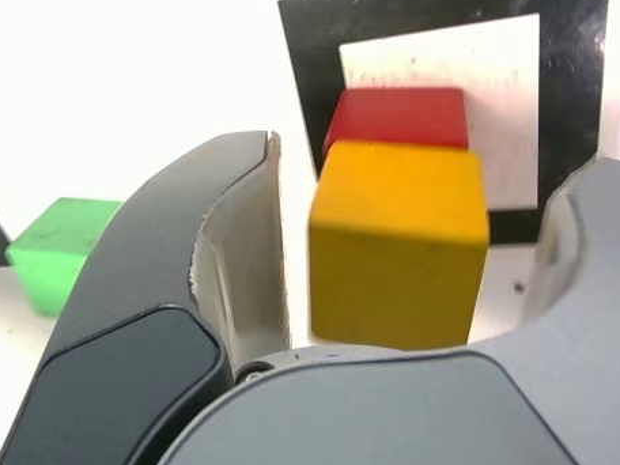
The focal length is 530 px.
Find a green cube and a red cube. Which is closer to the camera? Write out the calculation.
Green cube: at (50, 253), depth ≈ 21.2 cm
Red cube: at (409, 114), depth ≈ 16.2 cm
Depths: 16.2 < 21.2
Closer to the camera: red cube
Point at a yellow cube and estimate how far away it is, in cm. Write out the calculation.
Position in the image: (397, 219)
Edge pixels: (309, 239), (486, 253)
Size in the image = √((486 - 309)² + (253 - 239)²) = 178 px
Physical size ≈ 3.9 cm
Depth = focal length · physical size / size in the image = 530 · 3.9 / 178 = 11.6 cm
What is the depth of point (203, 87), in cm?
19.9
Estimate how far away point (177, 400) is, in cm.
6.2
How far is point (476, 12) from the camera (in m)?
0.16
